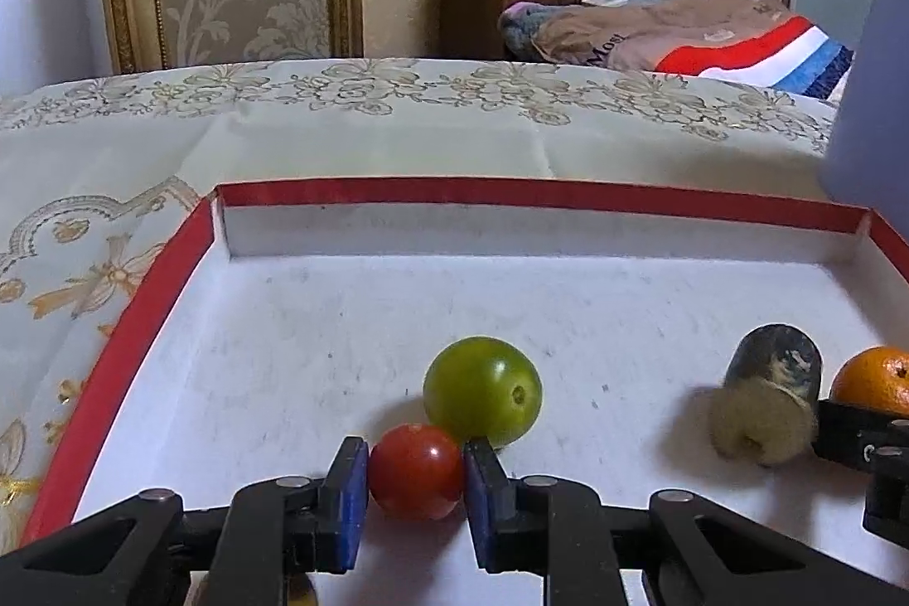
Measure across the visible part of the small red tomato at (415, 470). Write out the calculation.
Real span ≈ 2.3 cm
Endpoints: (415, 424), (415, 519)
Span in pixels = 519 - 424 = 95 px
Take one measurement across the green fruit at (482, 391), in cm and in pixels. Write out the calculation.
Real span ≈ 3.2 cm
Endpoints: (434, 359), (532, 424)
Span in pixels = √((532 - 434)² + (424 - 359)²) = 118 px
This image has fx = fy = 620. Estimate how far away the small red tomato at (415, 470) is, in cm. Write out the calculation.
Depth = focal length · real span / span in pixels = 620 · 2.3 / 95 = 15.0 cm
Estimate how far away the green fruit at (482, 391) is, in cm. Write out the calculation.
Depth = focal length · real span / span in pixels = 620 · 3.2 / 118 = 16.8 cm
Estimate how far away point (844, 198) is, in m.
0.327
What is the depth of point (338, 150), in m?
0.358
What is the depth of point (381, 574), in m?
0.152
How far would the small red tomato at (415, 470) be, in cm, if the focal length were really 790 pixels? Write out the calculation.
Depth = focal length · real span / span in pixels = 790 · 2.3 / 95 = 19.1 cm
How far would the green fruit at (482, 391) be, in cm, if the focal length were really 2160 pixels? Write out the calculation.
Depth = focal length · real span / span in pixels = 2160 · 3.2 / 118 = 58.6 cm
